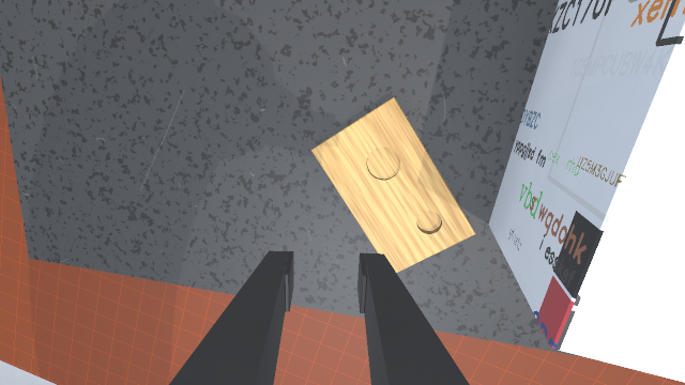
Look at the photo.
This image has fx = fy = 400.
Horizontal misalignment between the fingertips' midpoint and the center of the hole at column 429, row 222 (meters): 0.04 m
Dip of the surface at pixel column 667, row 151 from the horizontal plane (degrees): 0 degrees
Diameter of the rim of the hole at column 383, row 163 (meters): 0.02 m
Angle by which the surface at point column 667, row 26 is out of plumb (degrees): 0 degrees
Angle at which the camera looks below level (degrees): 71 degrees
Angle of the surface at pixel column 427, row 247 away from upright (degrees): 90 degrees
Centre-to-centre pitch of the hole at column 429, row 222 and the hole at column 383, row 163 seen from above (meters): 0.04 m
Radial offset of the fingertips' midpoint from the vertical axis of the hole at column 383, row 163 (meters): 0.02 m
